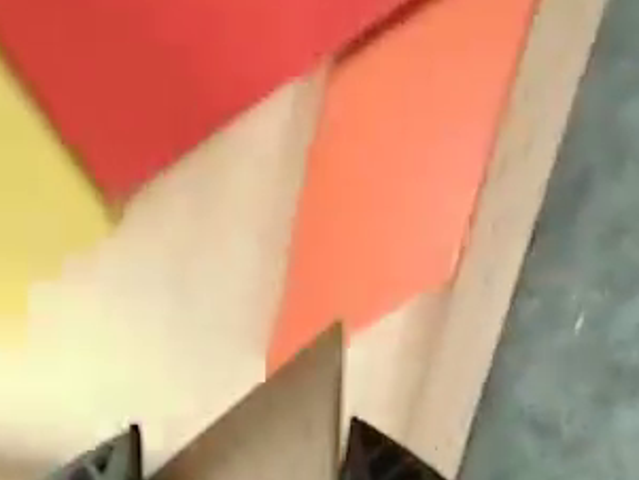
[request] Range to the spot at pixel (79,279)?
[reply] About 14.5 cm.
[request] 30 cm: is the spot at pixel (115,238) farther than that from the camera?
[reply] No.
[request] Quick one: depth of the spot at pixel (245,385)?
[reply] About 15.4 cm.
